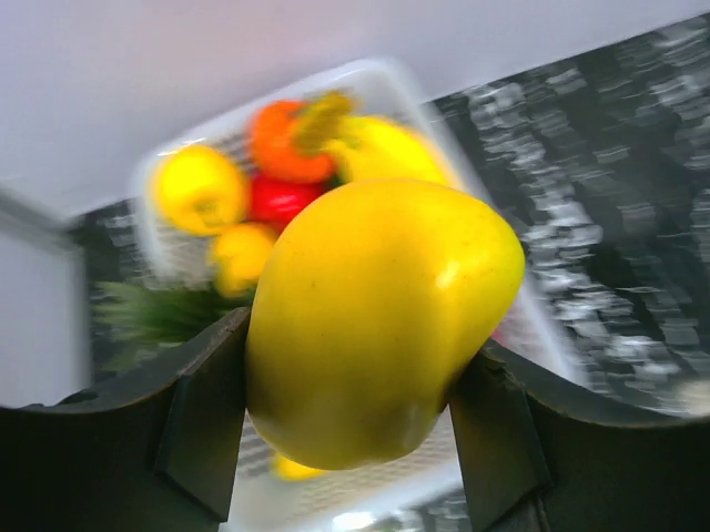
- How far away from the viewer does the yellow fruit near [377, 321] sit? Round it.
- Depth: 10 centimetres.
- what's the gap in depth from the point at [394, 83] to the point at [435, 103]
Round it.
- by 11 centimetres
- does the camera sit more than 70 centimetres from the point at [486, 128]
Write 1 for yes and 0 for no.
- 0
